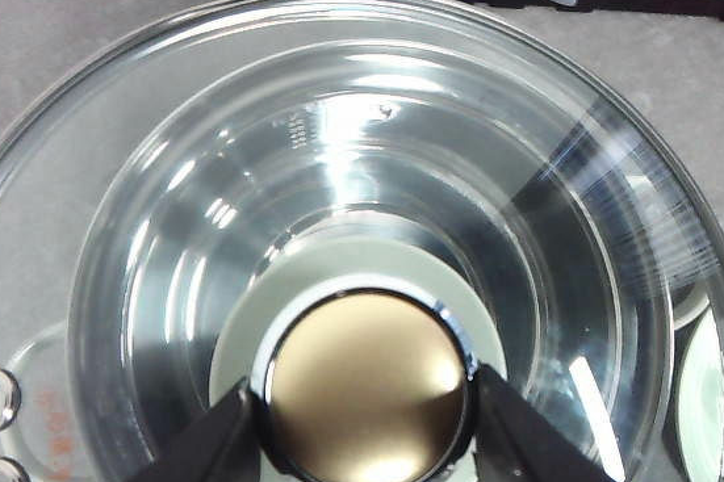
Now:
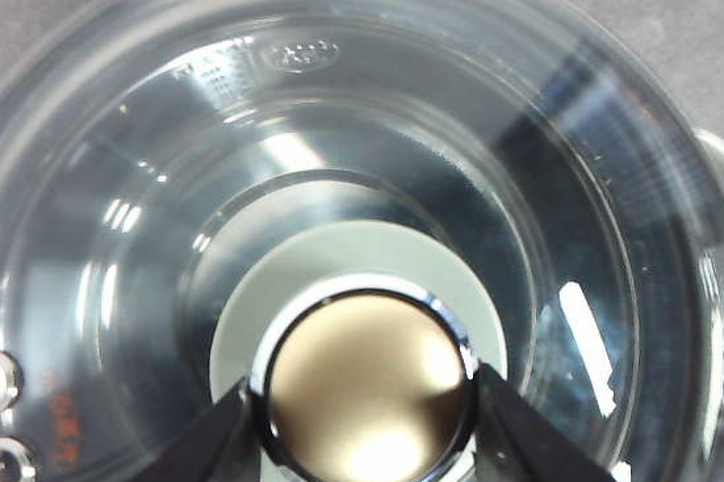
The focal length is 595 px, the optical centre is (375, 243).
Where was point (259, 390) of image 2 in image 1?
moved
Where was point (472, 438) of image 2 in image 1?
moved
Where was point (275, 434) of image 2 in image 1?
moved
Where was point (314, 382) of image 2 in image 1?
moved
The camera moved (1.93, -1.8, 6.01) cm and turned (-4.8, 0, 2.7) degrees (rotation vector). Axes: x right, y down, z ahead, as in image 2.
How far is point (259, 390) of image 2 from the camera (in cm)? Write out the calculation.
Same point in image 1: it moved, so can't triangulate
Depth by eye ≈ 9.4 cm
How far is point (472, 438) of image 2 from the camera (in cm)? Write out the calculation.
Same point in image 1: it moved, so can't triangulate
Depth by eye ≈ 10.3 cm
